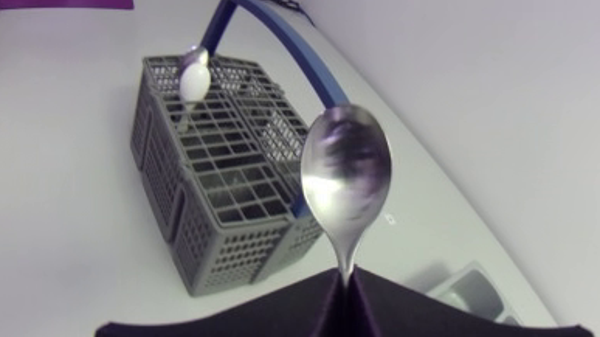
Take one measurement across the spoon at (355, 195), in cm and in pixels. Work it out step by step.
Real span ≈ 2.3 cm
Edges: (304, 195), (386, 195)
Span in pixels = 386 − 304 = 82 px
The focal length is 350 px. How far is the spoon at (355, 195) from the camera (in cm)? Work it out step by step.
Distance = focal length × real span ÷ span in pixels = 350 × 2.3 ÷ 82 = 9.8 cm
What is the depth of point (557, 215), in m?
0.600
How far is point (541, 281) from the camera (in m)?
0.626
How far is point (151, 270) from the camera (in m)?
0.285
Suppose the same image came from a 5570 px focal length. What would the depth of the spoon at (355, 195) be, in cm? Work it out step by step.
Distance = focal length × real span ÷ span in pixels = 5570 × 2.3 ÷ 82 = 156.2 cm
